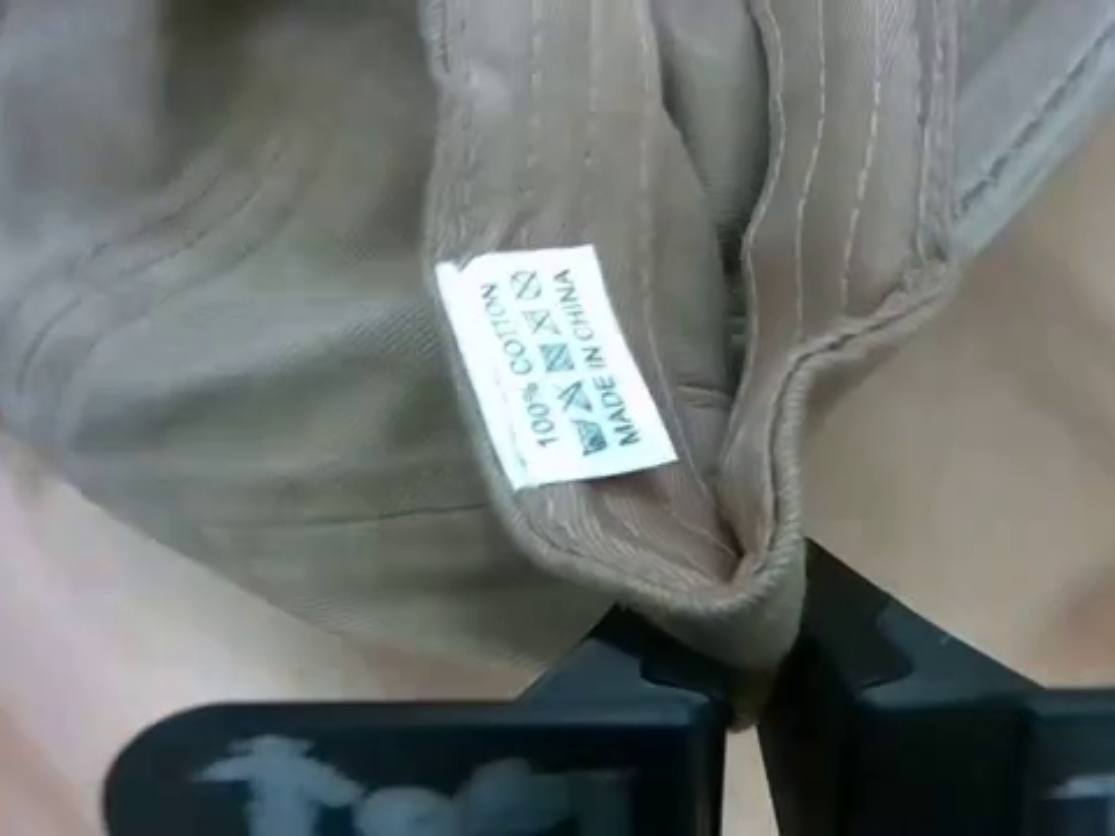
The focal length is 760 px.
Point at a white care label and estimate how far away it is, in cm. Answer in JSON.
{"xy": [574, 428], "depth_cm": 8.6}
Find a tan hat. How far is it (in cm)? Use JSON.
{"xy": [224, 163], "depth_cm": 12.6}
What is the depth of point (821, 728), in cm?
7.2
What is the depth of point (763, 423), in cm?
8.9
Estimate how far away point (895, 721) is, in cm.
5.7
